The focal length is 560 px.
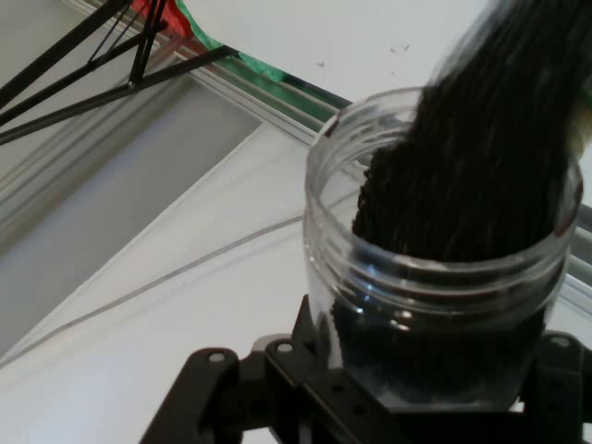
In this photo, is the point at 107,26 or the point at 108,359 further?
the point at 107,26

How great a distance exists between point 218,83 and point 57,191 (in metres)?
0.375

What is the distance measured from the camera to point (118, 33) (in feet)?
4.065

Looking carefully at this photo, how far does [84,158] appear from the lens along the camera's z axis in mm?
1089

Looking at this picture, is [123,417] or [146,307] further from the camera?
[146,307]

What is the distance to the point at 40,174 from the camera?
1065 mm

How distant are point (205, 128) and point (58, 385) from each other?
0.493 metres

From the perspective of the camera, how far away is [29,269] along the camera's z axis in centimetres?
97.7

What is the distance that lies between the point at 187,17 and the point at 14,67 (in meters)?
0.684

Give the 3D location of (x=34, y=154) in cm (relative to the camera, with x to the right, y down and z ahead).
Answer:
(-49.4, -12.8, 106.6)

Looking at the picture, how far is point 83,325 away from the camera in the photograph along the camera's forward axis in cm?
84.6

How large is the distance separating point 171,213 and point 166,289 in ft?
0.499

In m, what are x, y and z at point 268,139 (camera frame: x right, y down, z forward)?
(-0.046, -0.139, 0.938)

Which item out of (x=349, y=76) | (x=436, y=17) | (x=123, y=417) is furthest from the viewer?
(x=123, y=417)

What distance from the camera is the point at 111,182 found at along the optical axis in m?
1.039

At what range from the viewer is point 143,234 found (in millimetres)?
917

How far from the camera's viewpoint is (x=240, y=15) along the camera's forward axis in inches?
25.53
